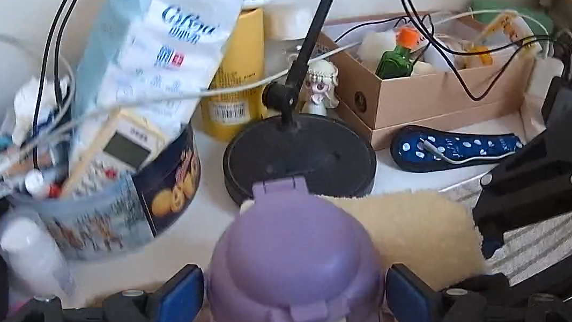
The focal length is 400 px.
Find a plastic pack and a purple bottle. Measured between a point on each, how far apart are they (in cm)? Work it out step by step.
Plastic pack: pixel (163, 27), depth ≈ 28.7 cm
Purple bottle: pixel (294, 278), depth ≈ 12.5 cm
Offset across the image ≈ 18.1 cm
Depth offset = 28.7 - 12.5 = 16.2 cm
Distance = √(offset across the image² + depth offset²) = √(18.1² + 16.2²) = 24.3 cm
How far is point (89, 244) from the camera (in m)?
0.34
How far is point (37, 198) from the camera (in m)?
0.29
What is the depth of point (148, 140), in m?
0.33
